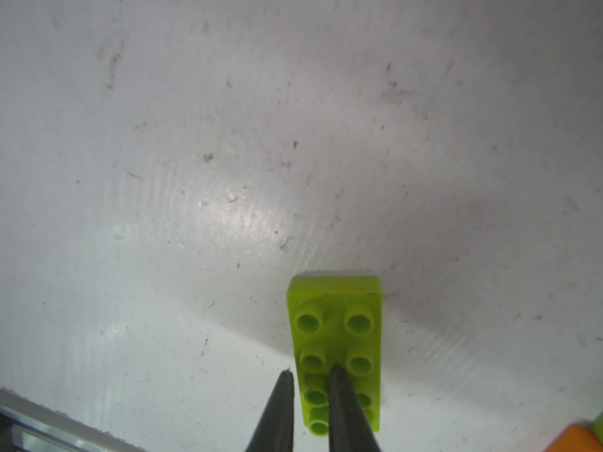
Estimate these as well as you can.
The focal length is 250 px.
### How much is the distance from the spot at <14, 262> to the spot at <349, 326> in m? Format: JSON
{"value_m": 0.13}

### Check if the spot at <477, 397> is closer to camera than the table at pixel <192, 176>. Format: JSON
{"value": false}

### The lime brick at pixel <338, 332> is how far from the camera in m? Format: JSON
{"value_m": 0.09}

